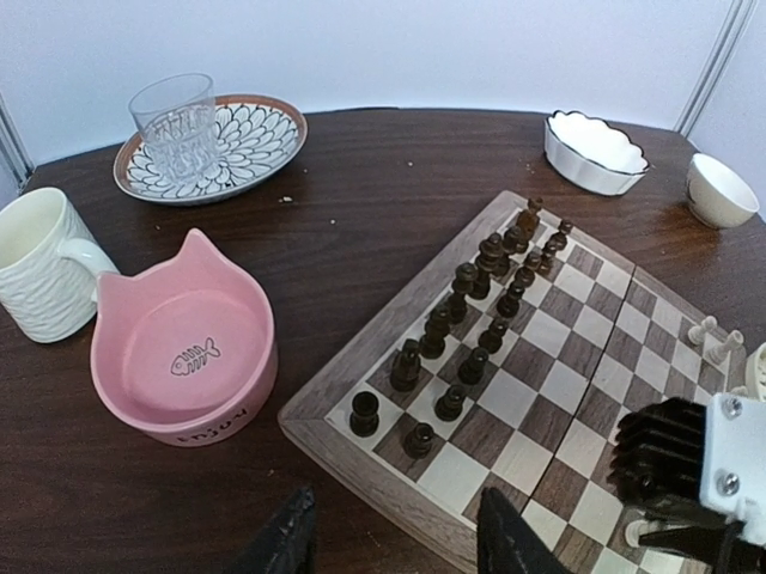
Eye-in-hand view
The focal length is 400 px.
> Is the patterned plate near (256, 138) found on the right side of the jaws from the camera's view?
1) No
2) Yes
1
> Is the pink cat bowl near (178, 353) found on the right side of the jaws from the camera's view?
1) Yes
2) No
2
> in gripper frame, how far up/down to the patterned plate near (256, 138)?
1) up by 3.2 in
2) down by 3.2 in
1
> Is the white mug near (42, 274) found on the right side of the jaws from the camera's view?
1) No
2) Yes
1
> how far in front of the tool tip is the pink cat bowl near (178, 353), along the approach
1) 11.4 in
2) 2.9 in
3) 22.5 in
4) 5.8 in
4
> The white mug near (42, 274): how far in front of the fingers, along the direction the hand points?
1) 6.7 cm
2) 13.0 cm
2
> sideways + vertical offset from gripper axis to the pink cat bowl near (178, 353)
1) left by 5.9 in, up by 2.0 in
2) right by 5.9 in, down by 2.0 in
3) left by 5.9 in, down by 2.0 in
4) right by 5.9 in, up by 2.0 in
3
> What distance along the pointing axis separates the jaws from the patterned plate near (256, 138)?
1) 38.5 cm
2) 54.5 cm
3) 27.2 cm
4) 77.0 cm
1
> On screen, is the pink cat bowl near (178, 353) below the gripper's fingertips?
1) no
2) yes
1
